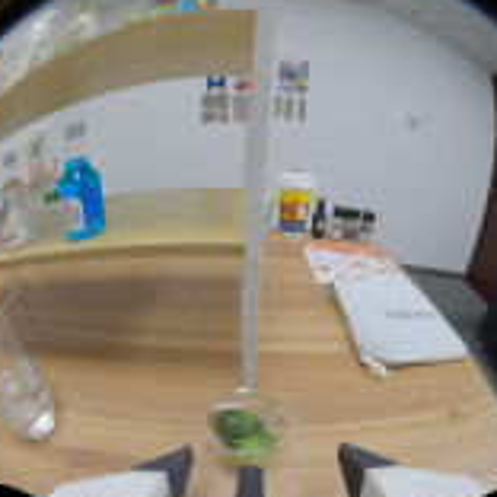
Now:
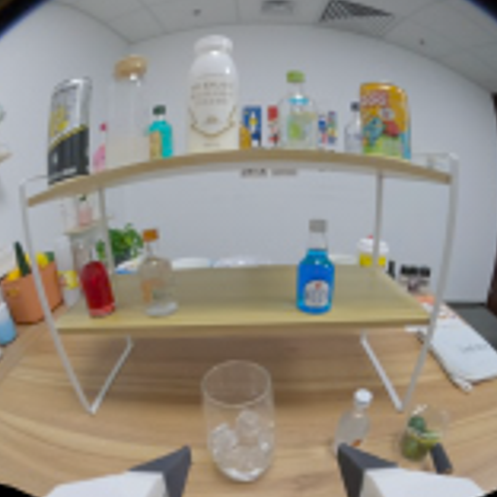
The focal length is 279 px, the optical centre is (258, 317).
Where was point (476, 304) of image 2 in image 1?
[452, 274]
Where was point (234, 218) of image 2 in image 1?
[192, 164]
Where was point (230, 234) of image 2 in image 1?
[188, 180]
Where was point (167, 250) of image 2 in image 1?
hidden
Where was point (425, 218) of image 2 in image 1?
[402, 177]
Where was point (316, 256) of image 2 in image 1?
[70, 167]
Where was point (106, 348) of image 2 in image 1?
[1, 296]
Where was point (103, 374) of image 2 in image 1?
out of view
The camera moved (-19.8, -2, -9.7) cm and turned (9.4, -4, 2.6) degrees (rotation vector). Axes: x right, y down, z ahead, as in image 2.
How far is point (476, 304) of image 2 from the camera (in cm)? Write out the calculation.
Same point in image 1: (452, 274)
Lens distortion: too large to triangulate
Depth ≈ 230.0 cm
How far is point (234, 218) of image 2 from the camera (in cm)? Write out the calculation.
Same point in image 1: (192, 164)
Lens distortion: too large to triangulate
Depth ≈ 197.9 cm
